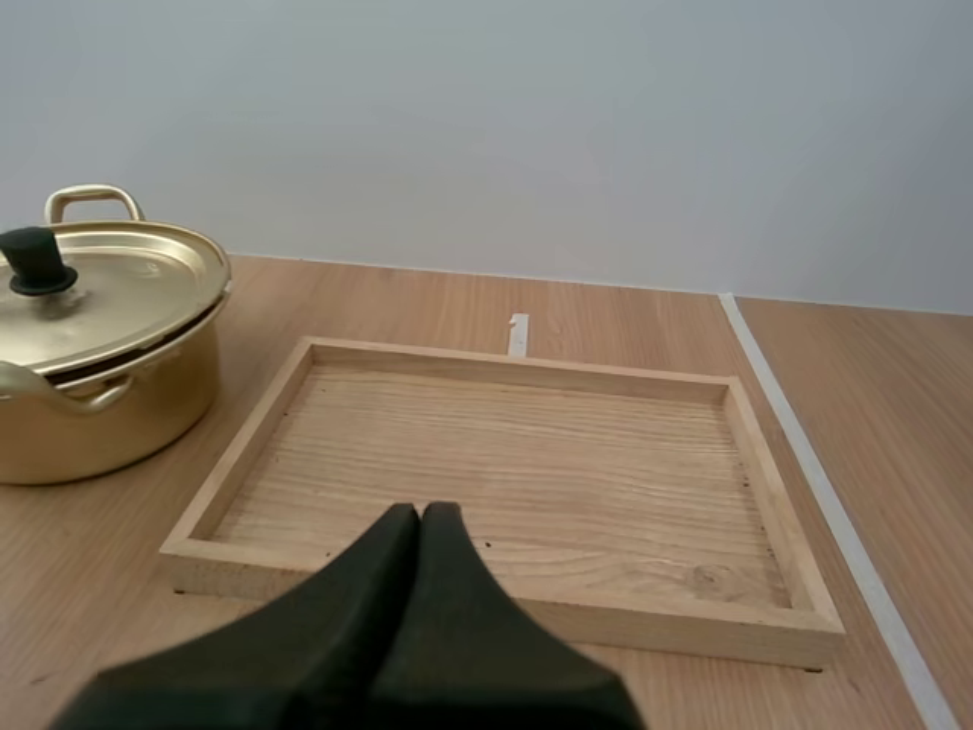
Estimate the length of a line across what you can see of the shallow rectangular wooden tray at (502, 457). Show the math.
True size ≈ 25.9 cm
Opposite edges: (219, 460), (801, 526)
Size in pixels = √((801 − 219)² + (526 − 460)²) = 586 px
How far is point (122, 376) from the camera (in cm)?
25.5
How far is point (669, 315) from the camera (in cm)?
44.4
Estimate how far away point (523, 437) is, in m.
0.313
